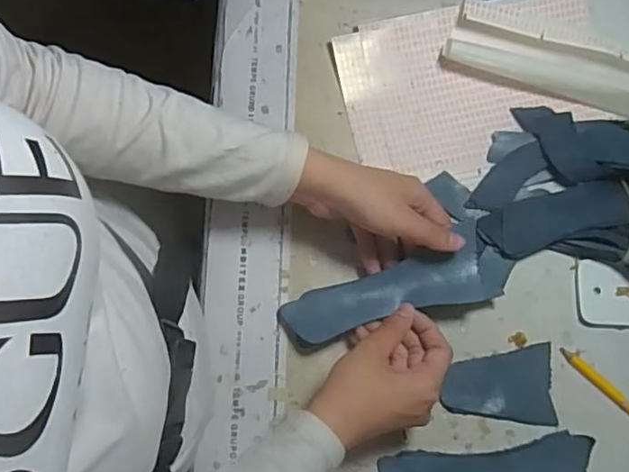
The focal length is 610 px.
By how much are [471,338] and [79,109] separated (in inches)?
13.30

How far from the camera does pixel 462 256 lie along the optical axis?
46.7 centimetres

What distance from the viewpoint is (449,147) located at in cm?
52.2

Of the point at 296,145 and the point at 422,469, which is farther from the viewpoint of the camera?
the point at 422,469

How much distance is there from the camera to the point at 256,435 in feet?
1.530

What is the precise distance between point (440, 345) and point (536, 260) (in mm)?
123

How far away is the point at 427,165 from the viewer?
1.698 ft

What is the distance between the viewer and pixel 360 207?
42.3 centimetres

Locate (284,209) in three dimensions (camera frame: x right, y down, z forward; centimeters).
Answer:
(-2.5, -2.3, 50.1)

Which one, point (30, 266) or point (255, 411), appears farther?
point (255, 411)

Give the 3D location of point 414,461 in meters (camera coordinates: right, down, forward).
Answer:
(0.075, 0.170, 0.471)

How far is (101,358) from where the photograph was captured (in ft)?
0.935

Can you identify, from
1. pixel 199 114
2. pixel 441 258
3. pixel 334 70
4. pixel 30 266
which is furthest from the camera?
pixel 334 70

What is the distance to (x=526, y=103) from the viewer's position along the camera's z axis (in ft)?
1.752

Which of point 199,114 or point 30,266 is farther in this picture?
point 199,114

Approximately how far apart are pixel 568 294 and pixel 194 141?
32.3 cm

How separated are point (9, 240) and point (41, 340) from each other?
0.037 meters

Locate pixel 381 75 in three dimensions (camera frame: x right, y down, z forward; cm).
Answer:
(5.8, -14.0, 52.5)

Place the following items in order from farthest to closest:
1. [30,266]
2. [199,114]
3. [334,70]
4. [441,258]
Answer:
[334,70] > [441,258] > [199,114] > [30,266]

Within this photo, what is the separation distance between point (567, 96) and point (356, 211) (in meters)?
0.238

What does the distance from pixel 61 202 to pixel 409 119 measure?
36.5cm

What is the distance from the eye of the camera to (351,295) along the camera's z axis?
47.0 cm

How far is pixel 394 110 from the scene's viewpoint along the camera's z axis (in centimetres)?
52.4
